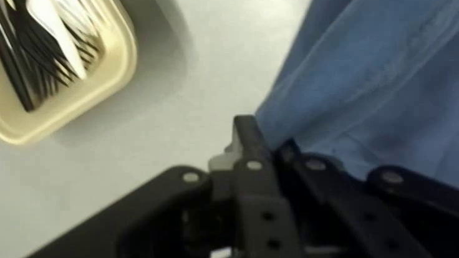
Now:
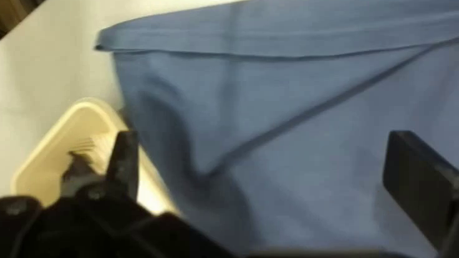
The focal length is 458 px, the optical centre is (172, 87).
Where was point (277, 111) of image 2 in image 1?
out of view
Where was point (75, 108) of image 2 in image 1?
out of view
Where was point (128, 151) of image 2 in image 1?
on the gripper
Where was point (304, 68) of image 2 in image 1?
out of view
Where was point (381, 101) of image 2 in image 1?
out of view
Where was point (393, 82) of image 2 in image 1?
out of view
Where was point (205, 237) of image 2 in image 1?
on the gripper
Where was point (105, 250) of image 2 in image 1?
on the gripper
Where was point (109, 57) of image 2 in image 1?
out of view
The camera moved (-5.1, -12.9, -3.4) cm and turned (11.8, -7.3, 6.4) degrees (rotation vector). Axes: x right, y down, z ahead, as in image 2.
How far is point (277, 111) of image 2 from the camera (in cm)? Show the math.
Match in image 1: out of view, so can't triangulate
Depth ≈ 31.3 cm
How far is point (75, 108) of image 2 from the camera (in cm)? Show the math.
Match in image 1: out of view, so can't triangulate
Depth ≈ 34.8 cm
